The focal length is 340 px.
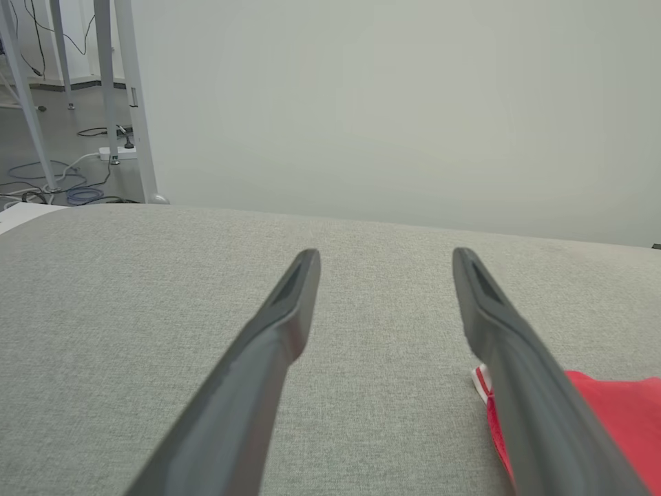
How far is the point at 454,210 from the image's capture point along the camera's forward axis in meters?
0.71

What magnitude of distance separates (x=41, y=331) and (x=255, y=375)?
11.52 inches

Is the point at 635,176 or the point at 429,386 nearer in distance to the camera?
the point at 429,386

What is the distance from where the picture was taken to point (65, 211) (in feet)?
1.55

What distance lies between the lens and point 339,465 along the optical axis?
206mm

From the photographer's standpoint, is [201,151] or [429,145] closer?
[429,145]

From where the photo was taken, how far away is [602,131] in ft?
1.91

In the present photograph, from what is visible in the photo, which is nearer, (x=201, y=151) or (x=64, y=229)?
(x=64, y=229)

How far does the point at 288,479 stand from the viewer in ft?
0.65

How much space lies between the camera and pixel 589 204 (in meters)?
0.66

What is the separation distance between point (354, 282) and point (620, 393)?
238 mm

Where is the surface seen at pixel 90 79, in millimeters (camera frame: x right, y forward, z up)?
(-1974, 2897, 1393)

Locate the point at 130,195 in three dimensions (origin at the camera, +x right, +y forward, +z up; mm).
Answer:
(-743, 1336, 200)

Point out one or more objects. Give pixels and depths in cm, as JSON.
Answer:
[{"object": "garment", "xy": [649, 428], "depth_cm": 19.8}]

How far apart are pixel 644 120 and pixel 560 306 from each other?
52.7 centimetres

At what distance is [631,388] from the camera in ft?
0.71

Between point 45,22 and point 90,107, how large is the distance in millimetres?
790

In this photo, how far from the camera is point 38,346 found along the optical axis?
26.5 centimetres
